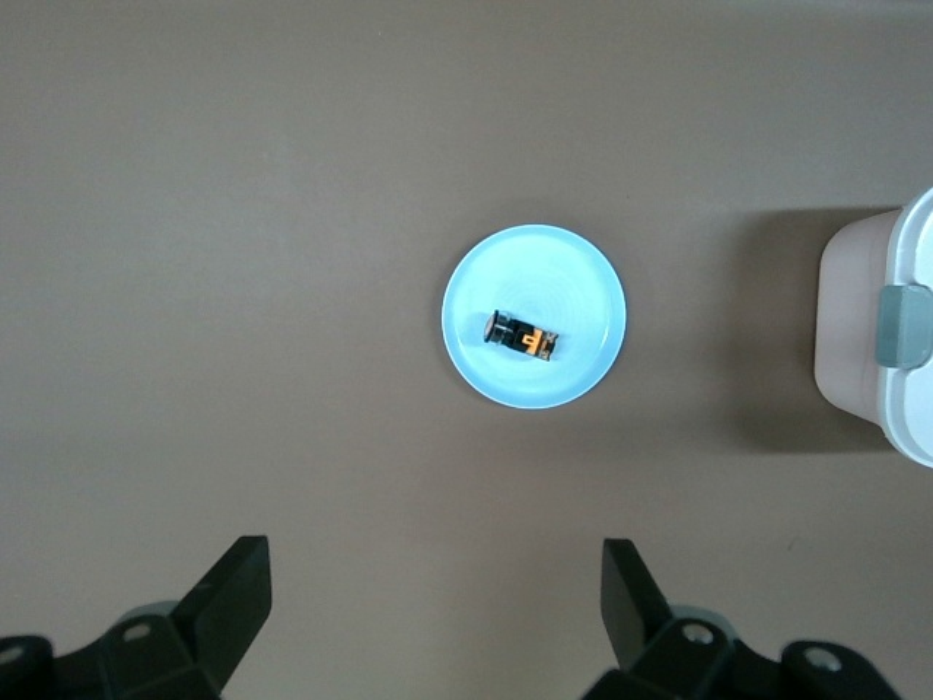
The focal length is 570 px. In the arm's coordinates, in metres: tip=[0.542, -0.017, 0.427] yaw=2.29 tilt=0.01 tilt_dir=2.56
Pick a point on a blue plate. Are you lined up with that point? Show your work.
Blue plate: pixel (540, 273)
Going straight down, the gripper lands at: (456, 380)
Error right in the picture ≈ 0.088 m
Error up in the picture ≈ 0.109 m
Picture right, in the arm's axes = (cos(yaw), sin(yaw)) = (cos(2.29), sin(2.29)) = (-0.659, 0.752)
Picture up, in the arm's axes = (-sin(yaw), cos(yaw)) = (-0.752, -0.659)
Move = error right × picture right + error up × picture up = 0.088 × (-0.659, 0.752) + 0.109 × (-0.752, -0.659) = (-0.140, -0.006) m
Goal = tip + move = (0.542, -0.017) + (-0.140, -0.006) = (0.402, -0.023) m
Distance to move = √((-0.140)² + (-0.006)²) = 0.140 m
Lined up (within 0.02 m)? 0.140 ≥ 0.02, so no
